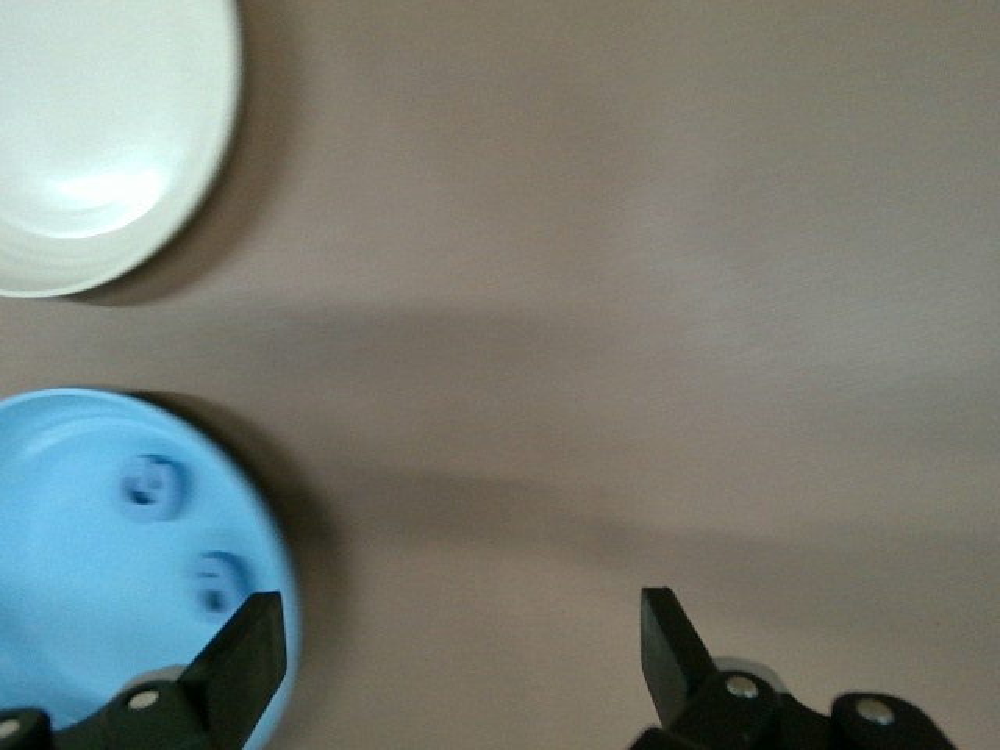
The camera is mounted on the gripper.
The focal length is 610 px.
(1) Tell me how the hand must move, in its own frame, to be at the blue plate at (63, 625). Reply in plain English.
Solution: 0.206 m left, 0.078 m down and 0.126 m forward.
